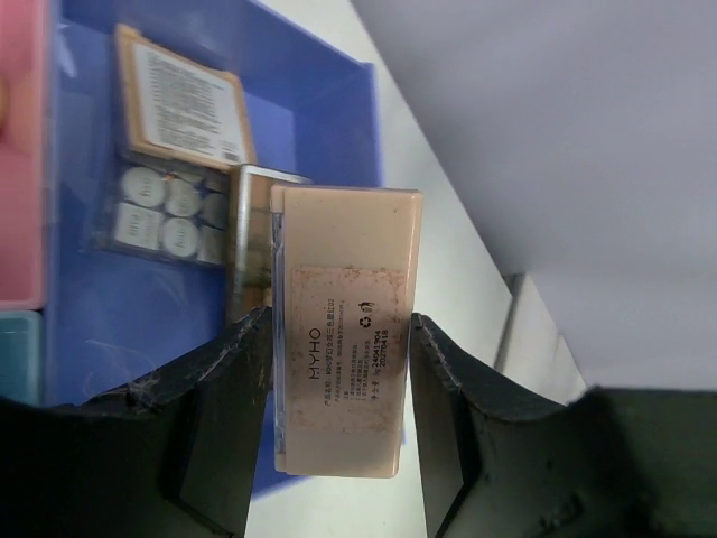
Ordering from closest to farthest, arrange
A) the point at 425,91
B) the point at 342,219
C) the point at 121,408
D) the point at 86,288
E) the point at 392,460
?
1. the point at 121,408
2. the point at 342,219
3. the point at 392,460
4. the point at 86,288
5. the point at 425,91

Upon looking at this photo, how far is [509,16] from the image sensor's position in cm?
38.0

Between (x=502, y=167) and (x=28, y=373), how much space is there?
46.5 centimetres

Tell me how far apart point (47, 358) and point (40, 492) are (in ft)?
0.33

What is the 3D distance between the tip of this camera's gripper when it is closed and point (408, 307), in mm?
25

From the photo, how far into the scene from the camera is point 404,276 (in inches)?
5.35

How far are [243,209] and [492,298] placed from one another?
1.183 feet

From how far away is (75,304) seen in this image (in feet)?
0.64

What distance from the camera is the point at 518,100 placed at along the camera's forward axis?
427mm

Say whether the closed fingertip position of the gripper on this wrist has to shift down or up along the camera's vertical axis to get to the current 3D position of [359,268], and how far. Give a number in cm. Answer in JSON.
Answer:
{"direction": "up", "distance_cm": 1.8}

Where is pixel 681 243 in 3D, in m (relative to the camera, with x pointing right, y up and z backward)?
(0.349, 0.032, -0.470)

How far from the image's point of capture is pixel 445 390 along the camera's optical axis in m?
0.08

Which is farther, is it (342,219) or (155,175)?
(155,175)

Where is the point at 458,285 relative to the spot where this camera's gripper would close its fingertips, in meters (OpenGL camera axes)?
(0.111, 0.004, -0.312)

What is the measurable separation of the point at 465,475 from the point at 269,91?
272 millimetres

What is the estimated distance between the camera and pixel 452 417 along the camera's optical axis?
0.08m

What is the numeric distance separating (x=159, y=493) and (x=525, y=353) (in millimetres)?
540

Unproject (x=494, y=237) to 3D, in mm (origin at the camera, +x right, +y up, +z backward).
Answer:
(174, 46, -561)

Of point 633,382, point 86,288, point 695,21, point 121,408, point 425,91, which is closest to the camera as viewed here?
point 121,408

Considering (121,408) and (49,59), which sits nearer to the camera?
(121,408)

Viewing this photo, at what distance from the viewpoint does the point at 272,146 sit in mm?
292

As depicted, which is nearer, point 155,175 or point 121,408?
point 121,408

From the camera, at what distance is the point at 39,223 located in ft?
0.43

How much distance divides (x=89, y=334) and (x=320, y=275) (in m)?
0.13

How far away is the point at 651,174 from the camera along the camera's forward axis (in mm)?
429

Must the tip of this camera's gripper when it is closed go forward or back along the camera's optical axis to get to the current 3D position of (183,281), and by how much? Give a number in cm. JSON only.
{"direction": "forward", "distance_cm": 8.4}

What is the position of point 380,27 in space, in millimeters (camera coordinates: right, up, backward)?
(21, 239, -425)
